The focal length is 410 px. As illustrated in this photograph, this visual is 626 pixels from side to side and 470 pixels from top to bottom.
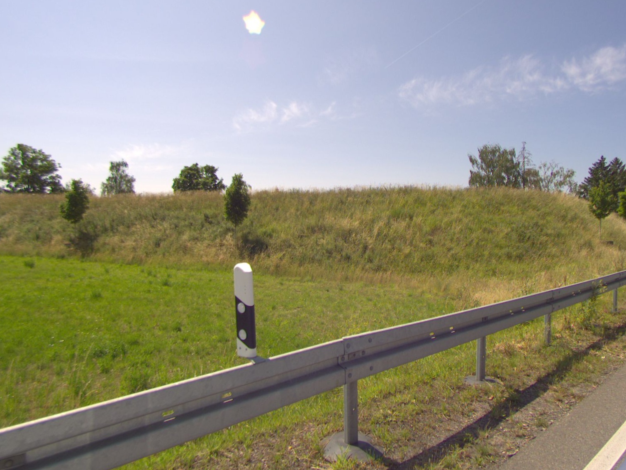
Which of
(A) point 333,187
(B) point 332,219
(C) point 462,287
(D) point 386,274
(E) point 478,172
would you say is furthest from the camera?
(E) point 478,172

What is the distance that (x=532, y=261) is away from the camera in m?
28.0

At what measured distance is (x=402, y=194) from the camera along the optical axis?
34664 millimetres

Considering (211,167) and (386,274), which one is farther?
(211,167)

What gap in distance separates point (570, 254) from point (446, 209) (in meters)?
9.37

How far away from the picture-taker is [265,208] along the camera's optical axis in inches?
1455

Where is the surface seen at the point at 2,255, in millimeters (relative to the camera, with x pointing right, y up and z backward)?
(-27403, -1751, -37322)

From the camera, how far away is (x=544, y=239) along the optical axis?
1197 inches

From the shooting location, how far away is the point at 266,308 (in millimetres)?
17376

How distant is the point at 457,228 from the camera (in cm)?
3071

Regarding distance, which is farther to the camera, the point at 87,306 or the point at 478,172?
the point at 478,172

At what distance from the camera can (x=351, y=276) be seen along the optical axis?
89.5 ft

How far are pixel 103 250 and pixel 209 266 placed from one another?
11.4m

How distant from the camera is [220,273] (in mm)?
28920

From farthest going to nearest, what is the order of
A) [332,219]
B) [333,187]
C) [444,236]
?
[333,187] → [332,219] → [444,236]

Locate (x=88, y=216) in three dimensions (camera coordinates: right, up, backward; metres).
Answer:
(-22.11, 1.76, -41.33)

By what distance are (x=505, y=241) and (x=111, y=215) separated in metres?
34.9

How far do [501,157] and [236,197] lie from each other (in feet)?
204

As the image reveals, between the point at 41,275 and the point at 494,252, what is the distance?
95.1 ft

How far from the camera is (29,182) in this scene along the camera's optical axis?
200ft

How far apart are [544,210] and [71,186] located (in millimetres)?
41612

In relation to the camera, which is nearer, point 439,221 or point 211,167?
point 439,221

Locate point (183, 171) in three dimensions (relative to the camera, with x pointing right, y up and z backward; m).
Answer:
(-18.30, 8.70, -59.13)
